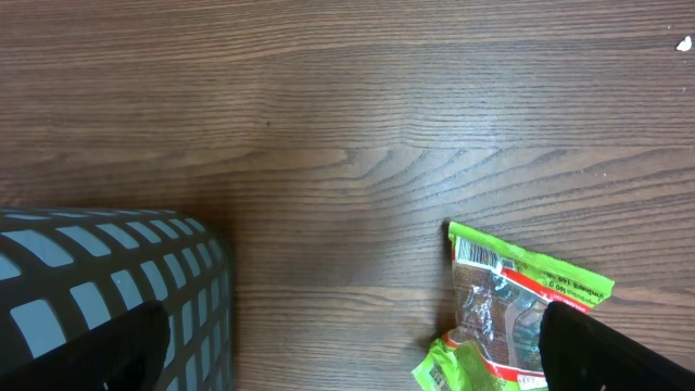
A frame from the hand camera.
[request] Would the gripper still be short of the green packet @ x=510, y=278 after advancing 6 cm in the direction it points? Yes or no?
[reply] yes
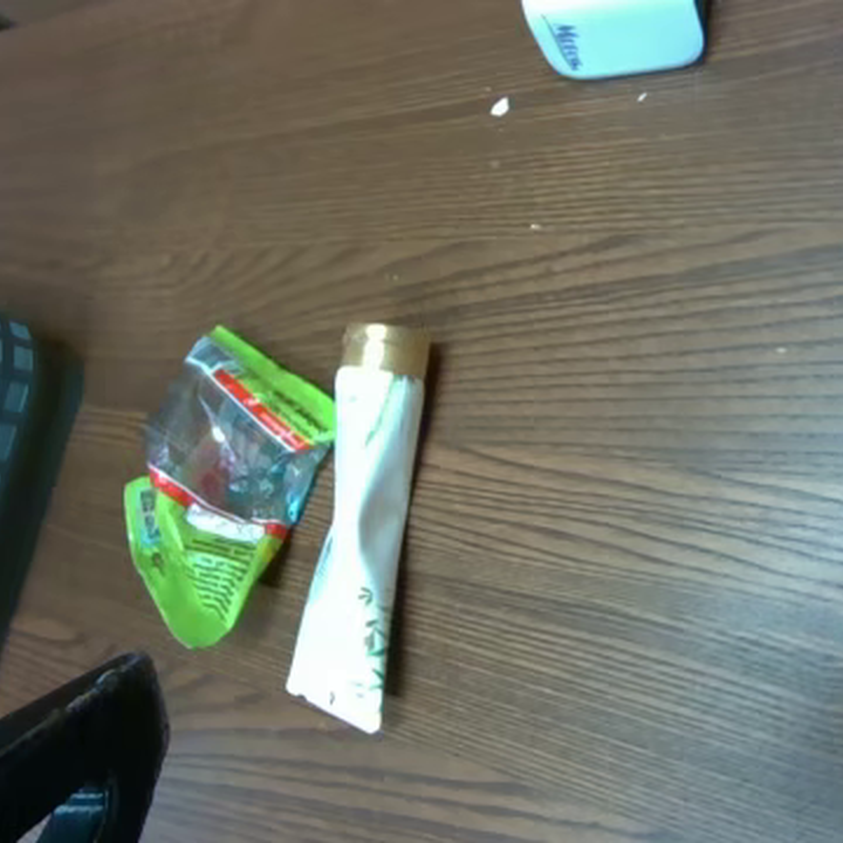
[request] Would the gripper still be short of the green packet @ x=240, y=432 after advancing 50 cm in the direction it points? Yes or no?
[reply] no
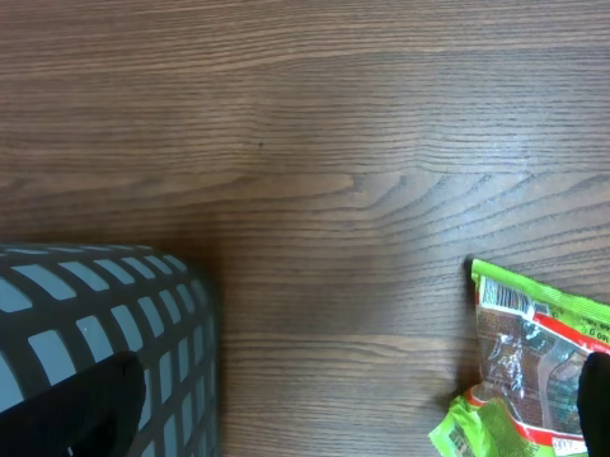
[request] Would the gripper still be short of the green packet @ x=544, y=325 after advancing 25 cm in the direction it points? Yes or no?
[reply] no
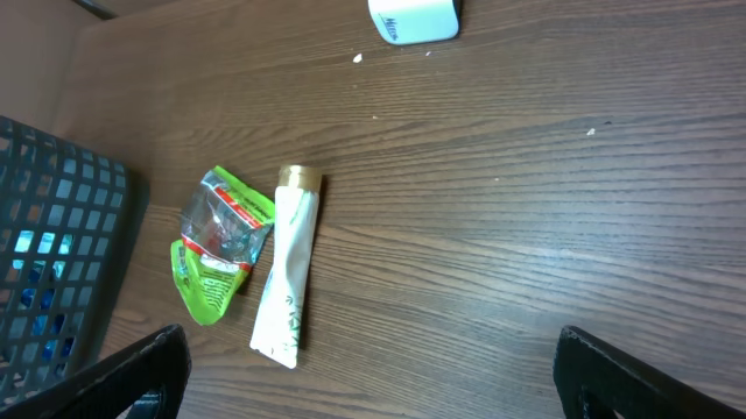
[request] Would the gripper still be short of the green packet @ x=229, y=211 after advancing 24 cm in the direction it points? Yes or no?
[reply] yes
